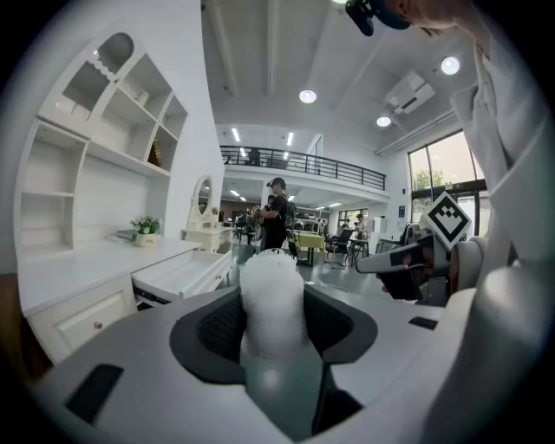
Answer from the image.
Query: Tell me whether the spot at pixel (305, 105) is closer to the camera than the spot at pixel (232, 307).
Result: nope
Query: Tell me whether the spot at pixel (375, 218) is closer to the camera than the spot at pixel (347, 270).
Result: nope
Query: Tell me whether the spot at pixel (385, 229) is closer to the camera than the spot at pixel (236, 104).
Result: nope
